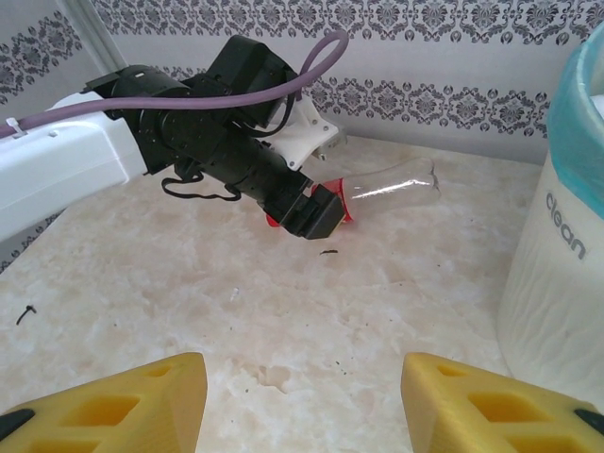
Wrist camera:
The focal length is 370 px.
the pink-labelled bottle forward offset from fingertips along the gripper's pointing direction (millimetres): 410
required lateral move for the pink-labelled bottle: right
